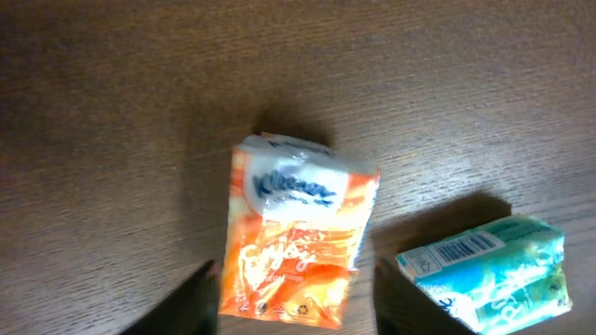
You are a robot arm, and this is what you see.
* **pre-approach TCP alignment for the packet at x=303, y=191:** 2 mm right; 17 mm up
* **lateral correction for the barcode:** right
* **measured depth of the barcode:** 150 mm
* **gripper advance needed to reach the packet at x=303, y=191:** 23 mm
